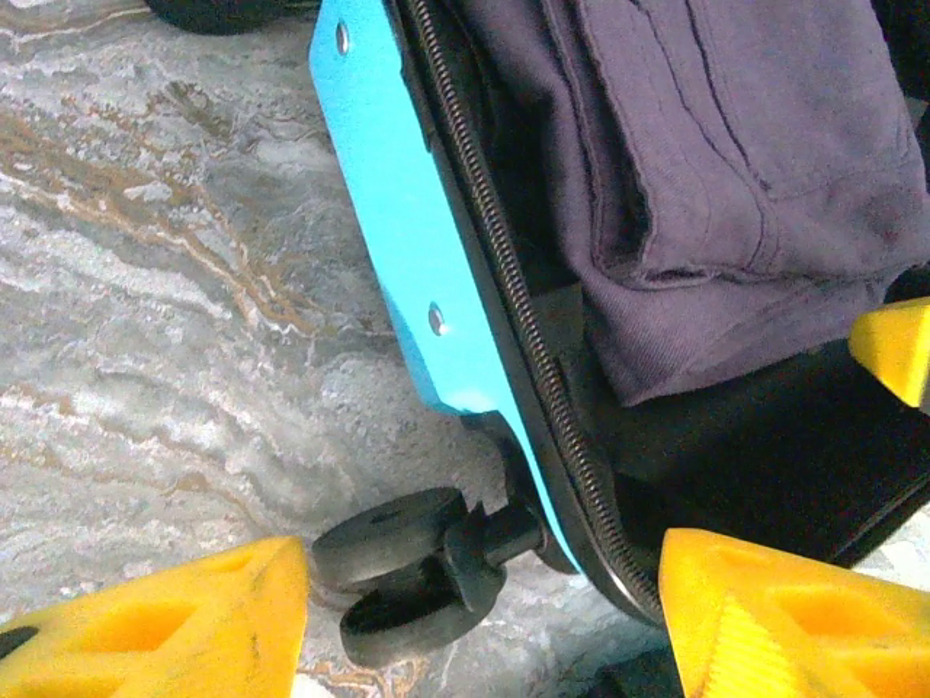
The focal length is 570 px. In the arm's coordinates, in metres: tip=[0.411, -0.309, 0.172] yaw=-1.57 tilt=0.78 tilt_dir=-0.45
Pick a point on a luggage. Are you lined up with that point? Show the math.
Luggage: at (686, 450)
Spot straight below the gripper: (349, 526)
Error right in the image: about 0.142 m
Error up in the image: about 0.029 m
Image right, in the arm's axes = (cos(yaw), sin(yaw)) = (cos(-1.57), sin(-1.57)) = (0.001, -1.000)
Image up, in the arm's axes = (-sin(yaw), cos(yaw)) = (1.000, 0.001)
Move = error right * image right + error up * image up = 0.142 * (0.001, -1.000) + 0.029 * (1.000, 0.001) = (0.029, -0.142) m
Target = tip + move = (0.411, -0.309) + (0.029, -0.142) = (0.440, -0.451) m
Distance to move = sqrt(0.029^2 + (-0.142)^2) = 0.145 m
Lined up (within 0.02 m)? 0.145 >= 0.02, so no
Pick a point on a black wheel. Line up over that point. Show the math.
Black wheel: at (395, 534)
Spot straight below the gripper: (349, 526)
Error right in the image: about 0.011 m
Error up in the image: about -0.002 m
Image right, in the arm's axes = (cos(yaw), sin(yaw)) = (cos(-1.57), sin(-1.57)) = (0.001, -1.000)
Image up, in the arm's axes = (-sin(yaw), cos(yaw)) = (1.000, 0.001)
Move = error right * image right + error up * image up = 0.011 * (0.001, -1.000) + (-0.002) * (1.000, 0.001) = (-0.002, -0.011) m
Target = tip + move = (0.411, -0.309) + (-0.002, -0.011) = (0.409, -0.320) m
Distance to move = sqrt((-0.002)^2 + (-0.011)^2) = 0.011 m
Lined up to begin with (within 0.02 m)? 0.011 < 0.02, so yes
